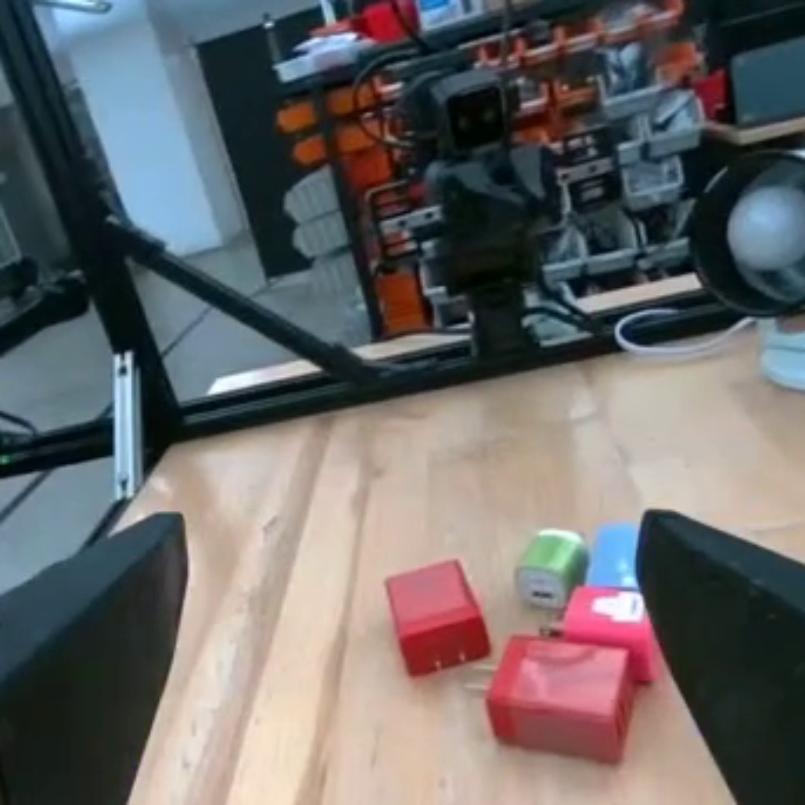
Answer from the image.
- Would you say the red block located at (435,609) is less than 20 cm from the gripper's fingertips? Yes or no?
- no
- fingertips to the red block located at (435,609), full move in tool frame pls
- 4.0 cm right / 17.9 cm down / 23.6 cm forward
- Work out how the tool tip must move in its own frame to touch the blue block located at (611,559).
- 13.0 cm right / 15.4 cm down / 24.3 cm forward
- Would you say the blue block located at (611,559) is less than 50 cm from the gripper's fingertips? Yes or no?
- yes
